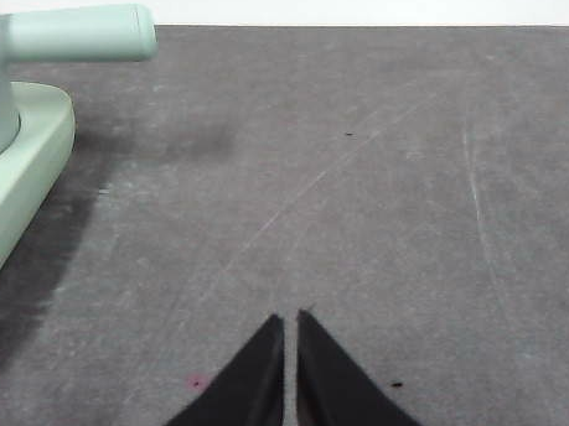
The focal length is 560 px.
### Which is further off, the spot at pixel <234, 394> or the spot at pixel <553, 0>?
spot at pixel <553, 0>

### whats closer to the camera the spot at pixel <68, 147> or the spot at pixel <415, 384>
spot at pixel <415, 384>

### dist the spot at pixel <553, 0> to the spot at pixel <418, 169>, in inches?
16.2

